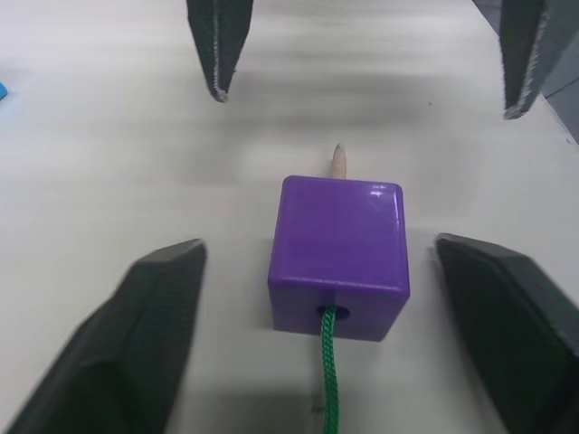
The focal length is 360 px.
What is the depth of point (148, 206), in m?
0.12
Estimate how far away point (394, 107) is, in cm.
14.8
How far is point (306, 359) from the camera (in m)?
0.09
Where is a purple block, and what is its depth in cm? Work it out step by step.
Position in the image: (338, 255)
Opposite edges: (272, 252), (407, 264)
Span in the image = sqrt((407 - 272)^2 + (264 - 252)^2) = 136 px
Real span ≈ 2.9 cm
Depth = focal length * real span / span in the image = 360 * 2.9 / 136 = 7.7 cm
